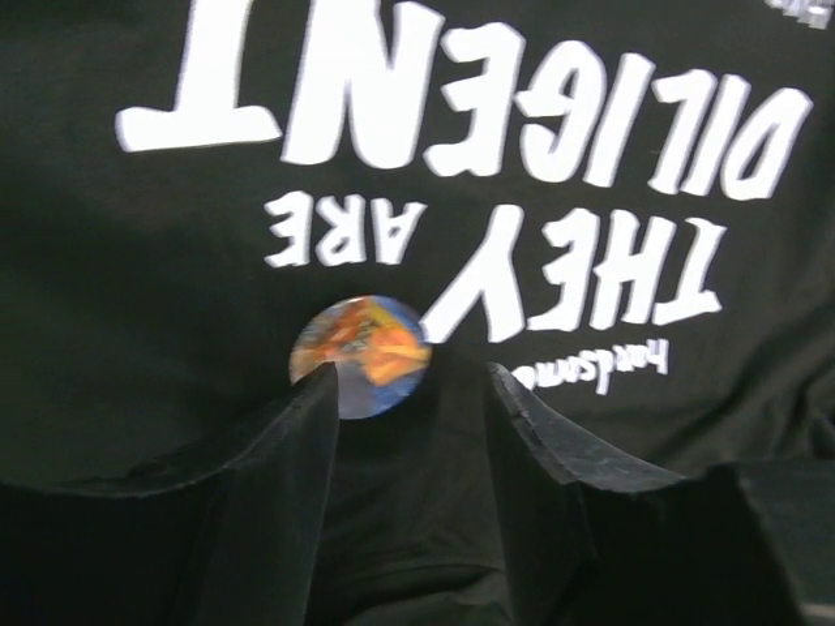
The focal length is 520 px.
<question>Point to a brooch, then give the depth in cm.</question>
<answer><362, 356>, 16.0 centimetres</answer>
